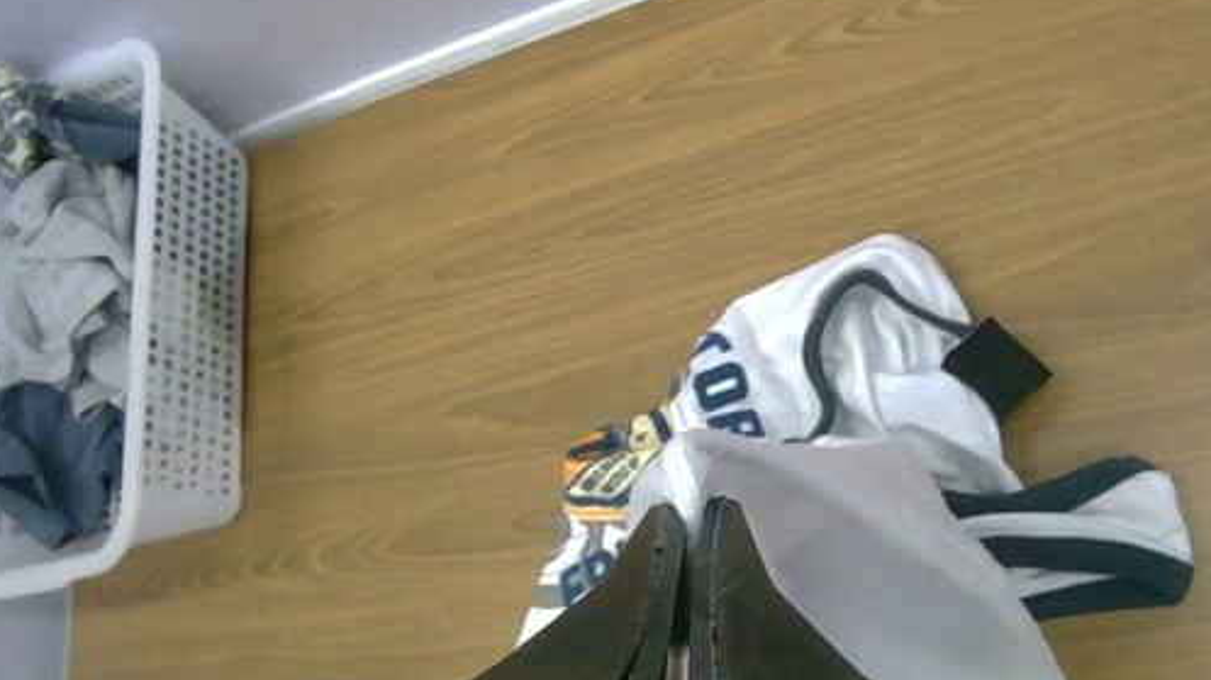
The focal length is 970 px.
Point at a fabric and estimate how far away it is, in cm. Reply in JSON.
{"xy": [40, 464], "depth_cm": 67.6}
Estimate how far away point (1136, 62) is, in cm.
45.1
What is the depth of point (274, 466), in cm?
64.4
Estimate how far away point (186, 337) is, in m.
0.60
